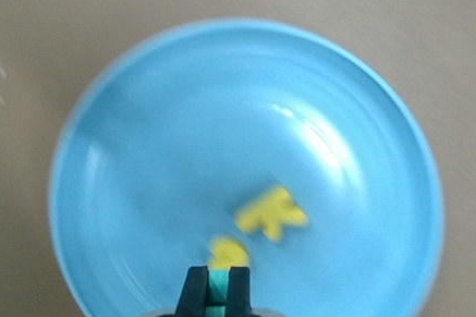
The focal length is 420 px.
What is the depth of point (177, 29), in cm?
22.9
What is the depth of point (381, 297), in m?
0.220
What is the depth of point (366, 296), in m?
0.224
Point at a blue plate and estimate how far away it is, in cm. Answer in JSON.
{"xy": [224, 110], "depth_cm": 22.5}
